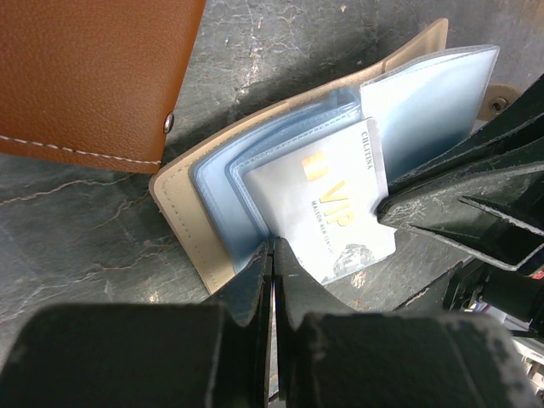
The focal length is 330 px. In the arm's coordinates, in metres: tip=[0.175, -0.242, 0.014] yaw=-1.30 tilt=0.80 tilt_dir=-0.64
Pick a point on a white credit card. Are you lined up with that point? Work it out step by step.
White credit card: pixel (316, 195)
Spot straight below the gripper: (260, 241)
Gap right in the image ≈ 0.014 m
Gap up in the image ≈ 0.025 m
Image right, in the arm's axes = (cos(yaw), sin(yaw)) = (cos(-1.30), sin(-1.30)) = (0.267, -0.964)
Image up, in the arm's axes = (-sin(yaw), cos(yaw)) = (0.964, 0.267)
Move = gap right * image right + gap up * image up = 0.014 * (0.267, -0.964) + 0.025 * (0.964, 0.267) = (0.028, -0.007) m
New position = tip + move = (0.175, -0.242) + (0.028, -0.007) = (0.203, -0.249) m
Length of the move = sqrt(0.028^2 + (-0.007)^2) = 0.029 m
Lined up (within 0.02 m)? 0.029 >= 0.02, so no
